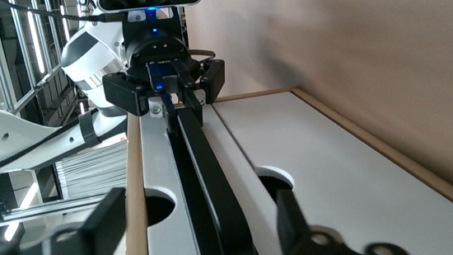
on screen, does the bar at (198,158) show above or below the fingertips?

Above.

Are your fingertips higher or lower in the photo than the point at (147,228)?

Higher.

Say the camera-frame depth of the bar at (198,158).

Approx. 180 millimetres.

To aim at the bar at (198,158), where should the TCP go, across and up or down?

Left by 4 millimetres / up by 16 millimetres.

